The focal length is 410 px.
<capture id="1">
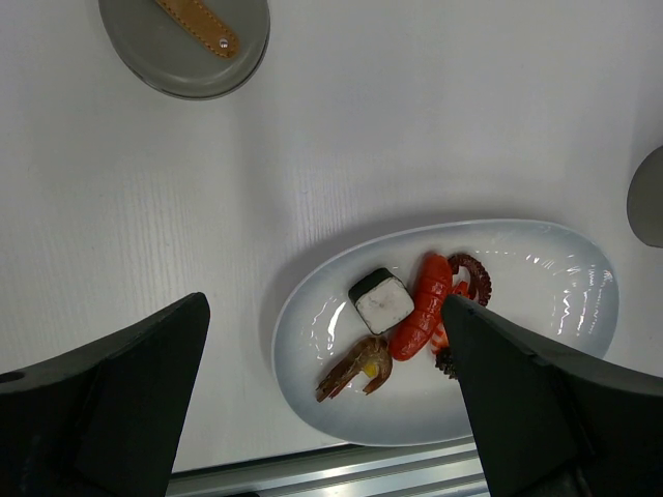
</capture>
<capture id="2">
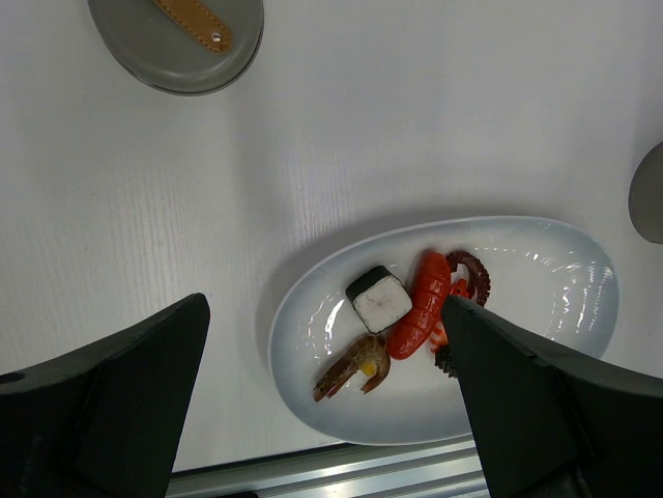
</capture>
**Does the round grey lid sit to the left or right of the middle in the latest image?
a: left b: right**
b

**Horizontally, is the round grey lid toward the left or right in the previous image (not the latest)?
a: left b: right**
b

